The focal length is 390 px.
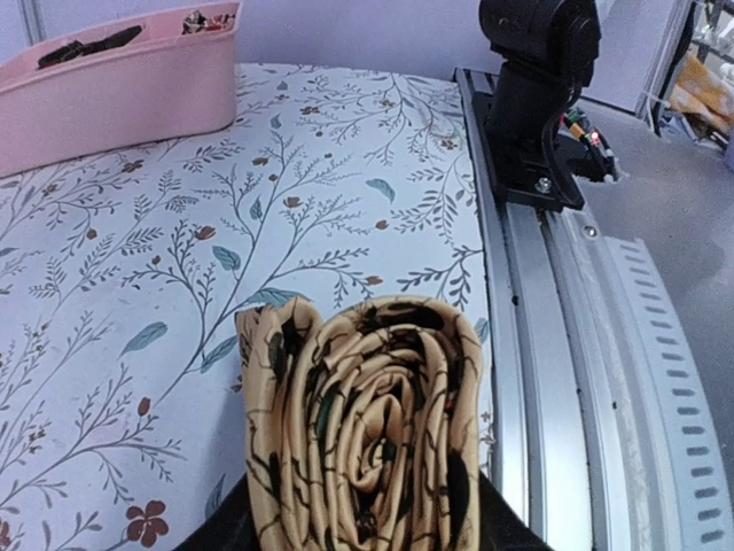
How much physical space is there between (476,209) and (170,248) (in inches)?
7.38

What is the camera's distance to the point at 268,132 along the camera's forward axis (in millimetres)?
300

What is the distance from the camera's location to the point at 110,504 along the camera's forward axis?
0.11 metres

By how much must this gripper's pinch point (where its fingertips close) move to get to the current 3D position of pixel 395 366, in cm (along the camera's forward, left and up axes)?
(1.4, -0.9, 2.5)

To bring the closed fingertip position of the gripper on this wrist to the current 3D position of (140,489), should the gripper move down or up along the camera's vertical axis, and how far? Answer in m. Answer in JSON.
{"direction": "down", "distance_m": 0.029}

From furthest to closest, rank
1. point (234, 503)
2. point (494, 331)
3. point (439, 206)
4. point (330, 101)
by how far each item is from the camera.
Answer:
point (330, 101) > point (439, 206) > point (494, 331) > point (234, 503)

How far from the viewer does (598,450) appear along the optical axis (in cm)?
13.3

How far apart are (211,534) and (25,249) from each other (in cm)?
24.4

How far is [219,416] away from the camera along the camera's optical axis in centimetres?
13.8

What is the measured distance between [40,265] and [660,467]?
0.34m

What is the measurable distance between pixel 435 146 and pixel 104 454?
0.969ft

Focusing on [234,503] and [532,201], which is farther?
[532,201]

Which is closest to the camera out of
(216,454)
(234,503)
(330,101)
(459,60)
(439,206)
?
(234,503)

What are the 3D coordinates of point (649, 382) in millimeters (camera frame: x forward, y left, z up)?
(154, -143, -56)

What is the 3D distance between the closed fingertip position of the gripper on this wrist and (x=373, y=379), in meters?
0.02

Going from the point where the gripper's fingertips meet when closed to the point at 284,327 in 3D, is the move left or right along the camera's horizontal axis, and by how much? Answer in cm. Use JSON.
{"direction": "left", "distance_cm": 2.2}

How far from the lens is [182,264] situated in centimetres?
19.3

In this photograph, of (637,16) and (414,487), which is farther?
(637,16)

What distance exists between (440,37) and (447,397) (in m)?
0.50

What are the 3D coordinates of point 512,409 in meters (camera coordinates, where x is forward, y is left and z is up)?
(0.148, -0.062, -0.058)

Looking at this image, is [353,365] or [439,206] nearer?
[353,365]

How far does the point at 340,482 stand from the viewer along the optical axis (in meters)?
0.08

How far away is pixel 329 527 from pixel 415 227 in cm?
17.7

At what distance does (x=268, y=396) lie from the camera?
0.08m

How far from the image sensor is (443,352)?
0.320 feet

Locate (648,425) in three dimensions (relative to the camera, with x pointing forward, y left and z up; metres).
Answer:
(0.138, -0.132, -0.072)

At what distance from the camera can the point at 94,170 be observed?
256 millimetres
